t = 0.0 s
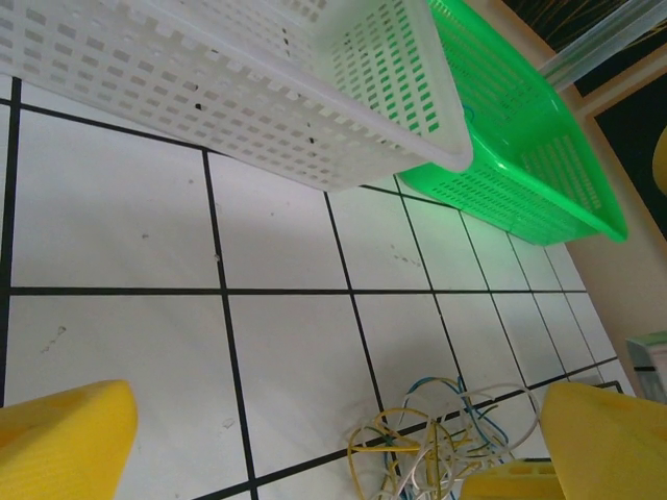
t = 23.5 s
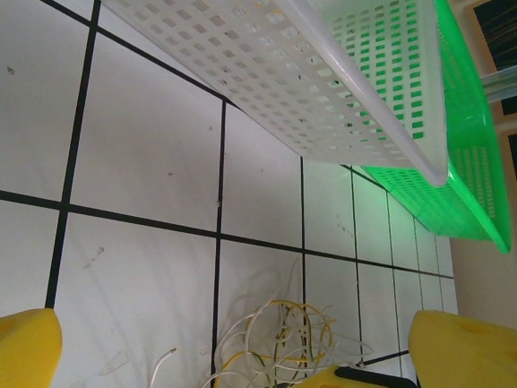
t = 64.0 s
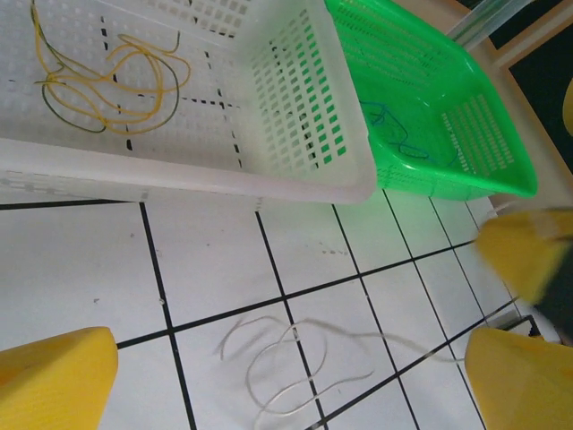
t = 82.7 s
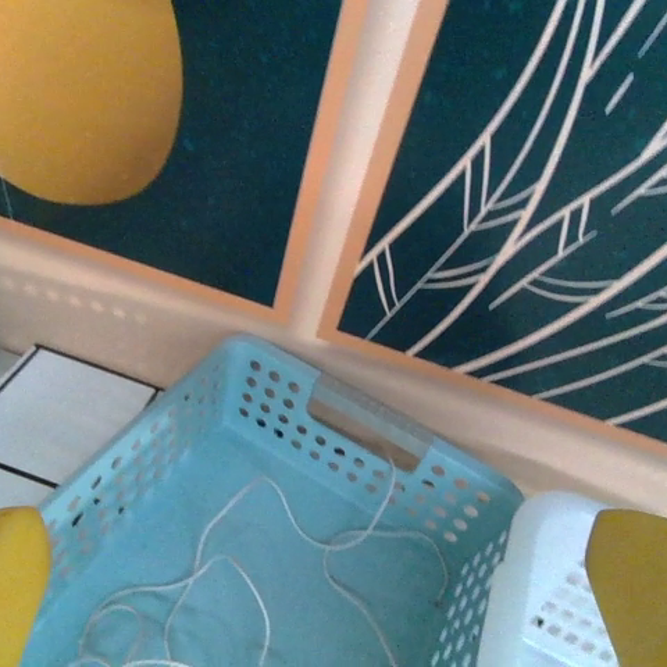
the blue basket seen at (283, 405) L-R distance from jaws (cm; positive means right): -2
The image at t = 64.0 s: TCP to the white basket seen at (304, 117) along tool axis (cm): 25
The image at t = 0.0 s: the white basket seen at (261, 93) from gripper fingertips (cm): 16
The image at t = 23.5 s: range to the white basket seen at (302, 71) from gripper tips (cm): 14
